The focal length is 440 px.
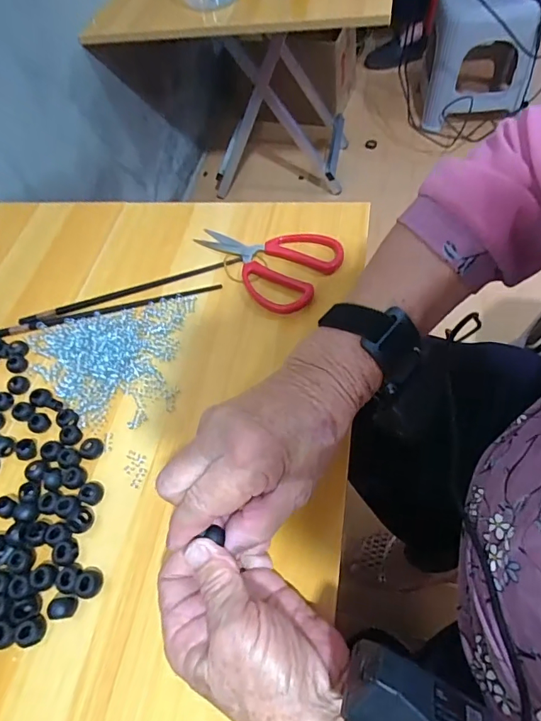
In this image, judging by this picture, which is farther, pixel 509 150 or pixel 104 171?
pixel 104 171

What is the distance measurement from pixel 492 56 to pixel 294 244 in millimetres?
1447

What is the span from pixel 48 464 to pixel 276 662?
0.250 metres

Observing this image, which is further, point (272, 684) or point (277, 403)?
point (277, 403)

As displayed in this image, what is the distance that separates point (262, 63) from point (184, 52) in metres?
0.368

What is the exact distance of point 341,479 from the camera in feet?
1.090

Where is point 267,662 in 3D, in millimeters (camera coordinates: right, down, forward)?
(-1, 145, 212)

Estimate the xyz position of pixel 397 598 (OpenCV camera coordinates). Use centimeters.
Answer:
(20.7, 38.9, 71.1)

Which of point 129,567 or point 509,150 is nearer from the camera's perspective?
point 509,150

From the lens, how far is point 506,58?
4.567 ft

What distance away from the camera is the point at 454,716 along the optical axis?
0.193 metres

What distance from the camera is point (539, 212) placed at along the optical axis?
0.869ft

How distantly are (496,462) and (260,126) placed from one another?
143.7 cm

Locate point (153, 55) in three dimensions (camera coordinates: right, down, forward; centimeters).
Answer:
(-31.7, -82.8, 122.0)

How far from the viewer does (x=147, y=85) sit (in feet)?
4.242

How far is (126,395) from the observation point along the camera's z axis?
1.316ft

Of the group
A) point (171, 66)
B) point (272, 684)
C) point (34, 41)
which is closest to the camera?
point (272, 684)

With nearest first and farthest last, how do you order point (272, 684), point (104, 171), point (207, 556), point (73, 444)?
point (272, 684) → point (207, 556) → point (73, 444) → point (104, 171)

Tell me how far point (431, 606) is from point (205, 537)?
1.988ft

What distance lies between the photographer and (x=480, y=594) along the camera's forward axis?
324 mm

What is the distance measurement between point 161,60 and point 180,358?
1.199 metres

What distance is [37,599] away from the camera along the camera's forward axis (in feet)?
1.042

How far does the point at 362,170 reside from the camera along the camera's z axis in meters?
1.455
